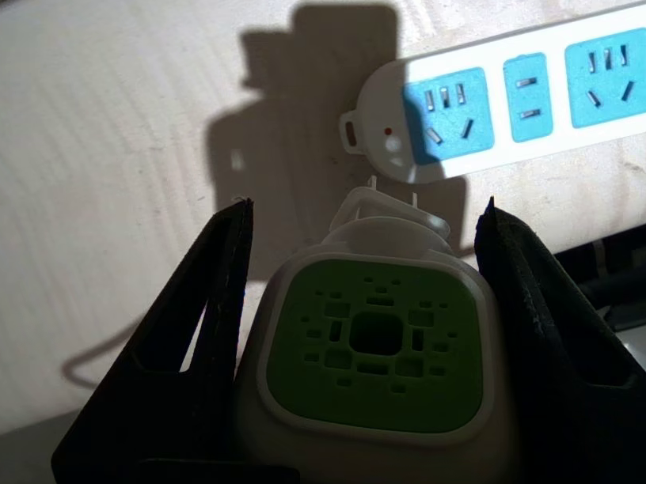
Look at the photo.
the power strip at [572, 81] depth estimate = 21 cm
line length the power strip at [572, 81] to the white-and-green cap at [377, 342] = 18 cm
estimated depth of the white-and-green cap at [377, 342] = 9 cm
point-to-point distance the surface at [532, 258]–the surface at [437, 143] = 13 cm
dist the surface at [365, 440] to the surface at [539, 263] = 5 cm
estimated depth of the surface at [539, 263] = 10 cm
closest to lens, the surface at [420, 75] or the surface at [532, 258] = The surface at [532, 258]
